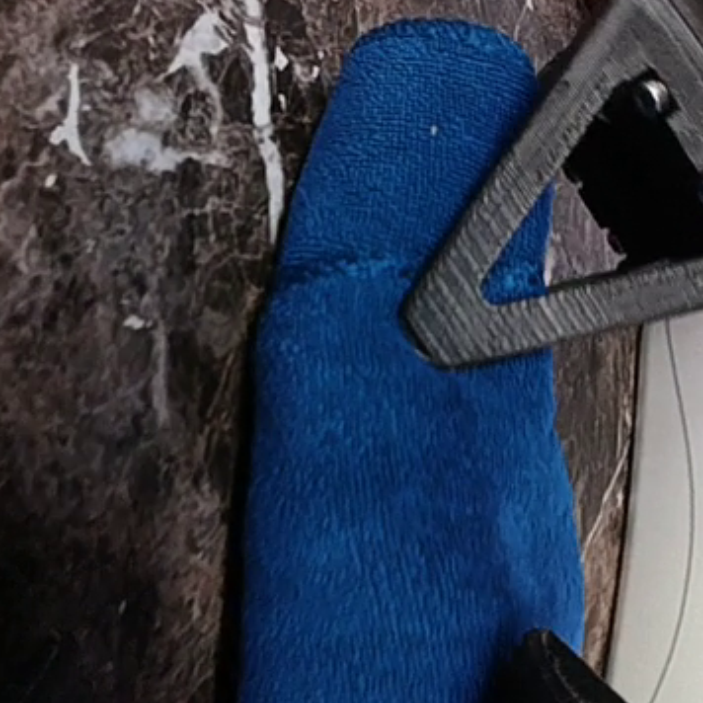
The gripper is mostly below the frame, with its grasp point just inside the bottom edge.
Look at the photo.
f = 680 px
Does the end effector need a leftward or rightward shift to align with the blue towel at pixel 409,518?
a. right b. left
a. right
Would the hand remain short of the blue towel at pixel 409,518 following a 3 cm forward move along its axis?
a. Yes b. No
b. No
